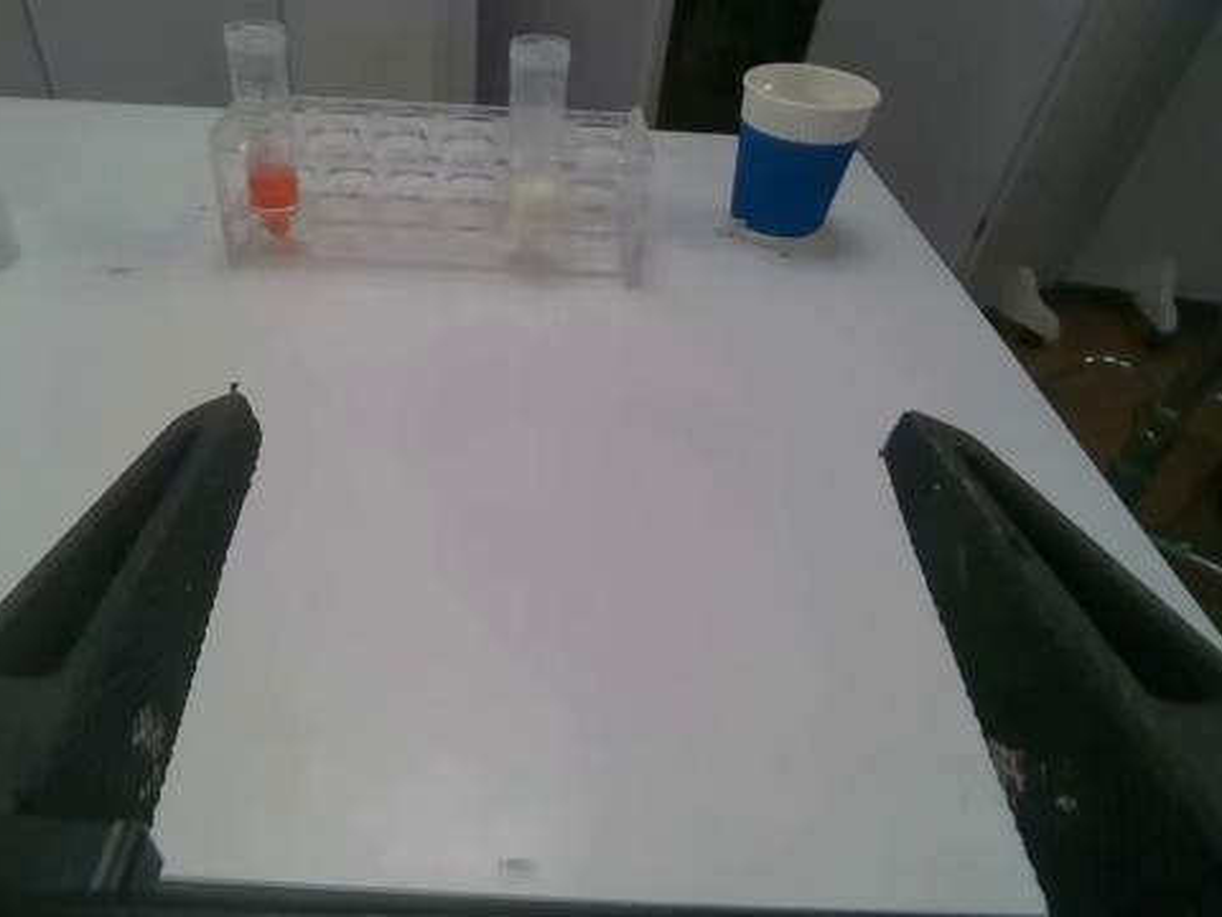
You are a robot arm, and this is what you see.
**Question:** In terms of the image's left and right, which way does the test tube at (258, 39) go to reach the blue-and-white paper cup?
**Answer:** Right

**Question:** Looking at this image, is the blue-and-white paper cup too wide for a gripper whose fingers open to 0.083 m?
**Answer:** No

